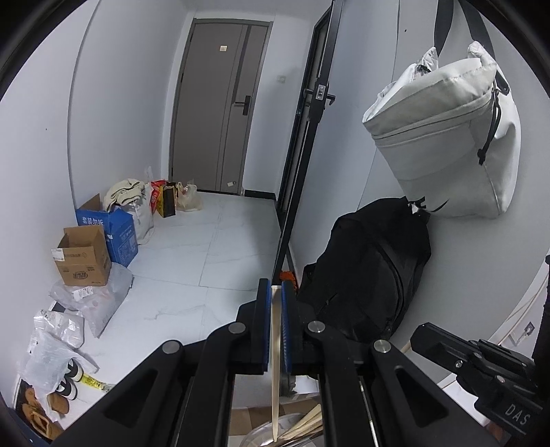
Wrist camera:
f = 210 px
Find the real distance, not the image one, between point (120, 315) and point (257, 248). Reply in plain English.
I get 39.9 inches.
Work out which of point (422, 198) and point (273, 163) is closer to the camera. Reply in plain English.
Point (422, 198).
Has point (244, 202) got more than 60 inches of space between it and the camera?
Yes.
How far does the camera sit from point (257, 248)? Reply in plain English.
59.3 inches from the camera.
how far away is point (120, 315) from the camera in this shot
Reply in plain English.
29.7 inches or so.
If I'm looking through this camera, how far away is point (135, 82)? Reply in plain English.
That's 39.5 inches.
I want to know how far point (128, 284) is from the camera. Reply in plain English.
About 34.9 inches.
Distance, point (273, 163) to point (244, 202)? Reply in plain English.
Around 20.6 inches.
